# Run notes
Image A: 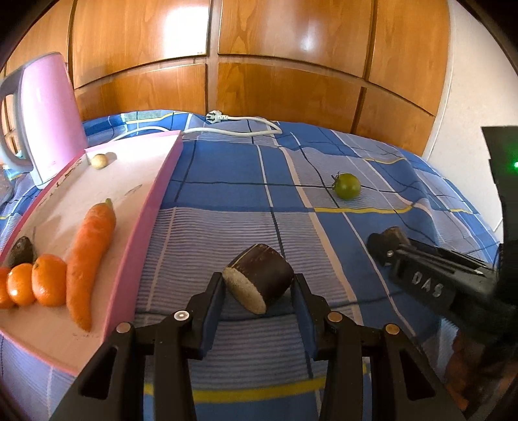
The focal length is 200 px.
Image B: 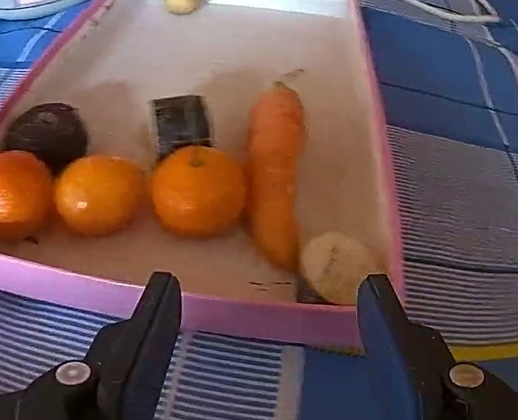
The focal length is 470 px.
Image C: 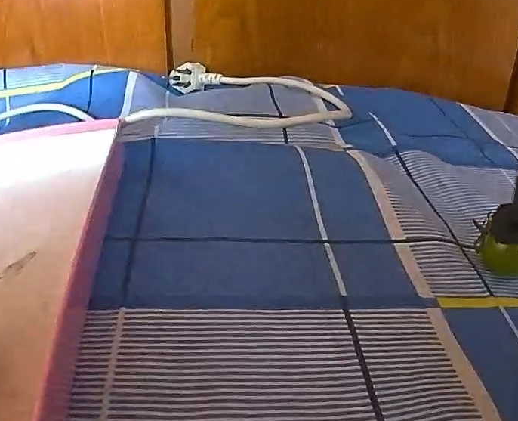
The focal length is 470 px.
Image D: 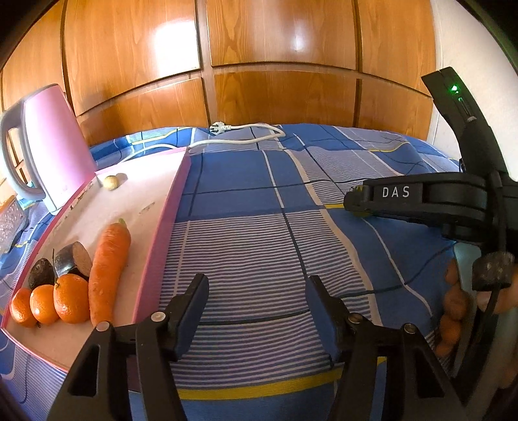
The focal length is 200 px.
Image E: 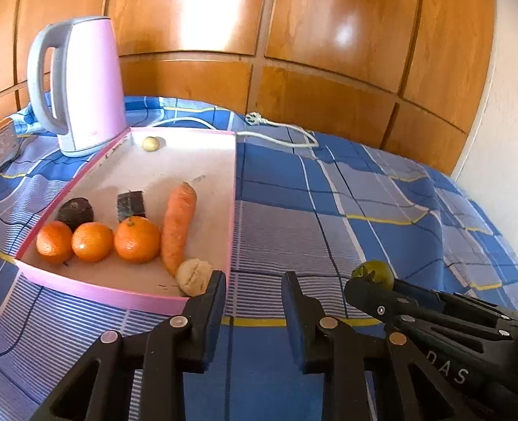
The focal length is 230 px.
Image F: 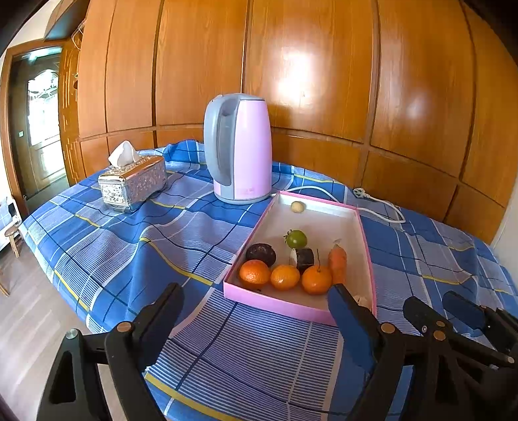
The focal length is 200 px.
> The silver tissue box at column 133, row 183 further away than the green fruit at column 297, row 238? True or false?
True.
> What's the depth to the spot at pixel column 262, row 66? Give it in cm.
50.0 centimeters.
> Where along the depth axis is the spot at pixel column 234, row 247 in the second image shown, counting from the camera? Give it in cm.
19.5 centimeters.
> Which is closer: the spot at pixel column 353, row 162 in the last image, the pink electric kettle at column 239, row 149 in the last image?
The pink electric kettle at column 239, row 149 in the last image.
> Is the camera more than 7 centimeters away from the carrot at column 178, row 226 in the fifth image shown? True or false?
True.
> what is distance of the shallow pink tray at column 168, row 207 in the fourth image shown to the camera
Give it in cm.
16.4 centimeters.
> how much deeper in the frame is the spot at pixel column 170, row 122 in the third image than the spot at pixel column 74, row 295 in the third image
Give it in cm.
17.7 centimeters.
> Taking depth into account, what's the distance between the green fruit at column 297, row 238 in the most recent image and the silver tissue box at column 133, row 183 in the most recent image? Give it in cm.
37.8 centimeters.
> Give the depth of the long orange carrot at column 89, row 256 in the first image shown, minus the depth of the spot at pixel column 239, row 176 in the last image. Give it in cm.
-32.7 centimeters.
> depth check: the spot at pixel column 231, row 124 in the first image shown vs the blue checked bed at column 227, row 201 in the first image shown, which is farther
The spot at pixel column 231, row 124 in the first image shown.
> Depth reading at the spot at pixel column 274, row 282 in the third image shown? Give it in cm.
20.1 centimeters.
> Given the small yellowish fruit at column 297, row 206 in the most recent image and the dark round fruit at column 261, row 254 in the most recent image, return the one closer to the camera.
The dark round fruit.
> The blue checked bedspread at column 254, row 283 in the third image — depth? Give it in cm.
20.0 centimeters.
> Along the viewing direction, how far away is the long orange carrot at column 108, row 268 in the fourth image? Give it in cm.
11.2 centimeters.
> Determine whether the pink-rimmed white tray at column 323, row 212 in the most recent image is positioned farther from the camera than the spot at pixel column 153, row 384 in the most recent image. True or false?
True.
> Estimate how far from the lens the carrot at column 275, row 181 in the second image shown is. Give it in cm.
19.5 centimeters.
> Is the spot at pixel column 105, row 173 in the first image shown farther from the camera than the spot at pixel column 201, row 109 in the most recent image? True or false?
False.
